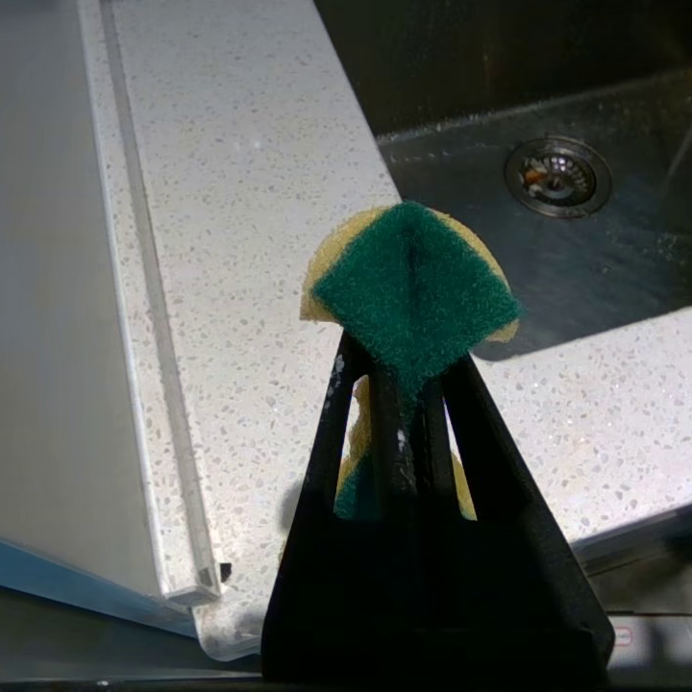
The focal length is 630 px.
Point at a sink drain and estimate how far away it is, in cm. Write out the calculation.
Pixel: (559, 184)
Edge pixels: (506, 177), (609, 177)
Size in pixels = 609 - 506 = 103 px
True size ≈ 11.6 cm
Depth = focal length · true size / size in pixels = 630 · 11.6 / 103 = 71.0 cm
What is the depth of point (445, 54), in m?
0.64
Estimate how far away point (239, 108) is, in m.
0.44
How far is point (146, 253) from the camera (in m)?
0.35
